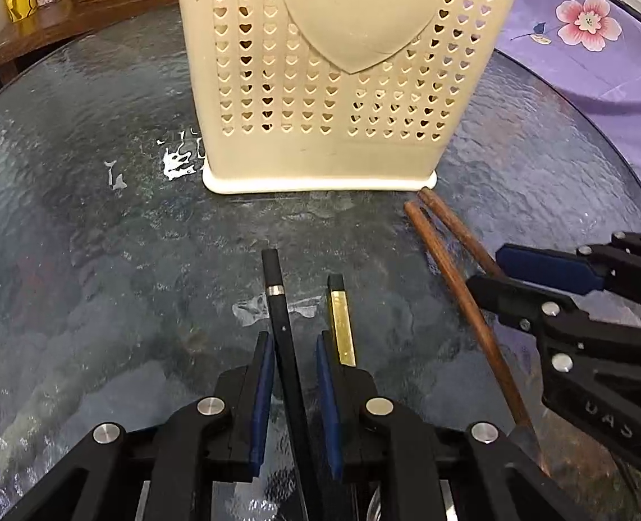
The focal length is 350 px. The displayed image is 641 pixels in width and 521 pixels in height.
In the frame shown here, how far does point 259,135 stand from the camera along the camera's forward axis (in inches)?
5.87

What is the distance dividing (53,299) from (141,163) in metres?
0.099

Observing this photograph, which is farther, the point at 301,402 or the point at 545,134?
the point at 545,134

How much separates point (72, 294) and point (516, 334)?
21.7 cm

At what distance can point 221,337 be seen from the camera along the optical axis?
133mm

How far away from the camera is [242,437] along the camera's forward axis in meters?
0.072

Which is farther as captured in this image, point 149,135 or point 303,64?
point 149,135

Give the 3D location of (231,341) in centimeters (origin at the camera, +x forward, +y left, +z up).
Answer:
(13.3, 3.5, -3.3)

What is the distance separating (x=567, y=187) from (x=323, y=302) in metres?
0.235

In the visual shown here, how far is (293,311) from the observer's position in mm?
144

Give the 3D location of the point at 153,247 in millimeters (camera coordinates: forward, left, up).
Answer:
(152, 80, 6)

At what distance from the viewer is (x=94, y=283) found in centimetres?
13.7

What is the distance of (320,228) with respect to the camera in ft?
0.559

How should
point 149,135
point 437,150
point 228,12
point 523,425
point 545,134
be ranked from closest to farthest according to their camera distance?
point 228,12
point 523,425
point 437,150
point 149,135
point 545,134

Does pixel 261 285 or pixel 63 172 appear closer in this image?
pixel 261 285

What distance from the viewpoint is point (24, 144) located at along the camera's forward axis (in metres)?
0.187

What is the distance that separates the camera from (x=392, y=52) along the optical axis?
0.118 m

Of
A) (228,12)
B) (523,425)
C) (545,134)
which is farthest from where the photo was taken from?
(545,134)

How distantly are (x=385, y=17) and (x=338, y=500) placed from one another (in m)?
0.177

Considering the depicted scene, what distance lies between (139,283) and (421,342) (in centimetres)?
12.8

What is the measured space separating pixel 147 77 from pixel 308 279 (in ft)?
0.805

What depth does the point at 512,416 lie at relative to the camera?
0.126 m

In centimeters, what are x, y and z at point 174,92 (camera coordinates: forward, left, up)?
(23.2, 11.4, 13.3)
